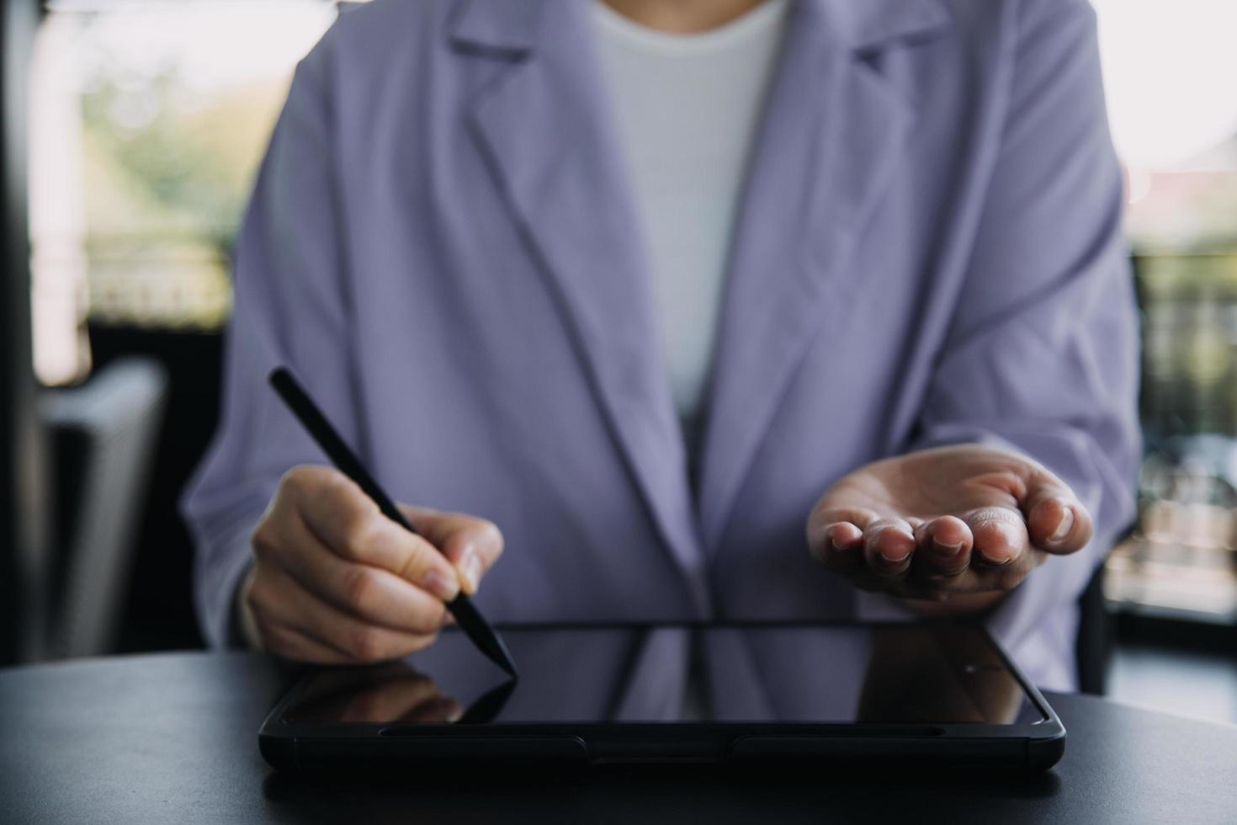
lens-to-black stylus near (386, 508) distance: 60.9 centimeters.
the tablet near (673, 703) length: 23.4 centimeters.
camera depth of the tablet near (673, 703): 53.0 centimeters.
